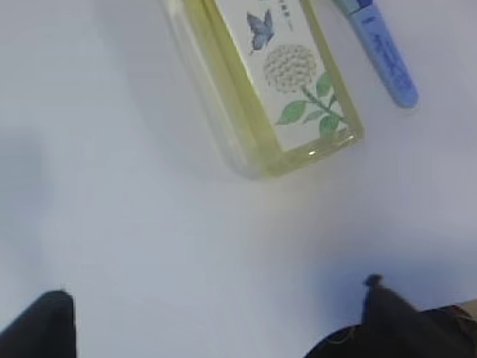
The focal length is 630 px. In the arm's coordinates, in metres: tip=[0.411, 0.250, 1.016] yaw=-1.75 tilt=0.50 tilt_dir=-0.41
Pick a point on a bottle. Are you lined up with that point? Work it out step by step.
Bottle: at (259, 35)
Going straight down, the gripper lands at: (158, 270)
Error right in the picture ≈ 0.048 m
Error up in the picture ≈ 0.124 m
Picture right, in the arm's axes = (cos(yaw), sin(yaw)) = (cos(-1.75), sin(-1.75)) = (-0.178, -0.984)
Picture up, in the arm's axes = (-sin(yaw), cos(yaw)) = (0.984, -0.178)
Move = error right · picture right + error up · picture up = 0.048 · (-0.178, -0.984) + 0.124 · (0.984, -0.178) = (0.113, -0.069) m
Target = tip + move = (0.411, 0.250) + (0.113, -0.069) = (0.524, 0.181) m
Length of the move = √(0.113² + (-0.069)²) = 0.132 m
Lined up (within 0.02 m)? 0.132 ≥ 0.02, so no
